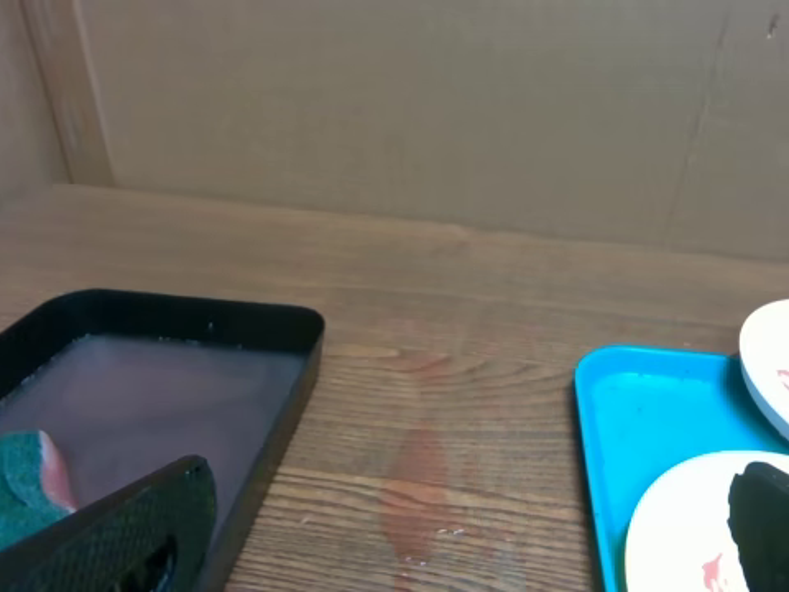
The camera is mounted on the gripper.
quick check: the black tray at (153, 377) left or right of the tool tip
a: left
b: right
a
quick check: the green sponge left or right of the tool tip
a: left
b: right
a
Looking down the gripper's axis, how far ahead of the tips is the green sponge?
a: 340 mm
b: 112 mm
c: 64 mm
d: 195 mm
b
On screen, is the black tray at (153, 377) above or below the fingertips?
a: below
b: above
b
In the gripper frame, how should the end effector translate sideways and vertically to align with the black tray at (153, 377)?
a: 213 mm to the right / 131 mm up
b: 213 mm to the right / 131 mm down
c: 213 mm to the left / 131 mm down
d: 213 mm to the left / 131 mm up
c
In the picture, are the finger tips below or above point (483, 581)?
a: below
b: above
b
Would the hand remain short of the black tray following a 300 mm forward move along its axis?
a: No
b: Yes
a
